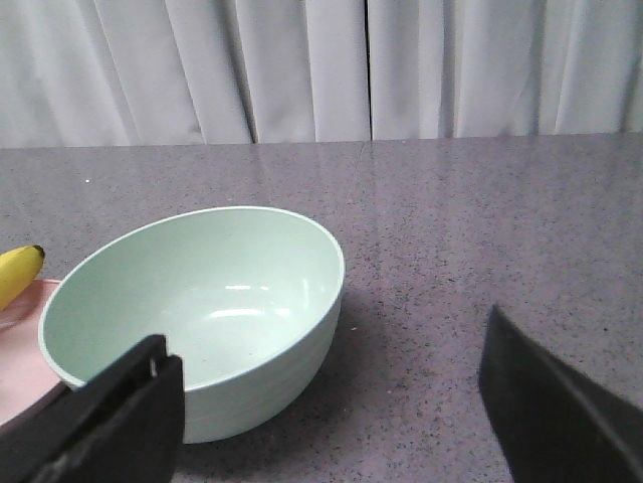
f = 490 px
fingers -> the pink plate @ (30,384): lateral, vertical, depth, in centimetres?
Answer: 23.1 left, then 18.1 down, then 22.6 forward
Sideways adjustment for the bowl @ (239,284), in centimetres?
Answer: 7.4 left
Need depth of the bowl @ (239,284) from the camera. In centimetres, please.
Answer: 43.3
